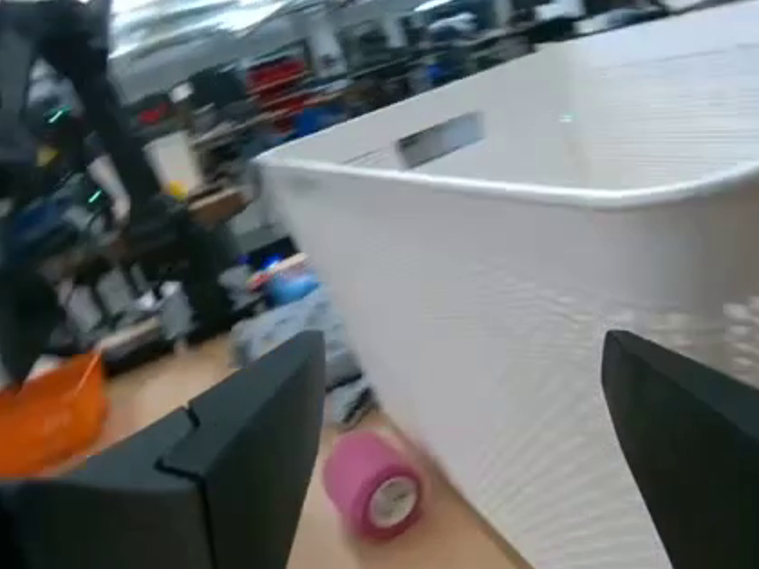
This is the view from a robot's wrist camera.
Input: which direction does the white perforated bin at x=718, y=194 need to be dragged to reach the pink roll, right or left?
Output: left
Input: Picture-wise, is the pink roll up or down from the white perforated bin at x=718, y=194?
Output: down
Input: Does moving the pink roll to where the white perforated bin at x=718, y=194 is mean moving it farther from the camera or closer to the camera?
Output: closer
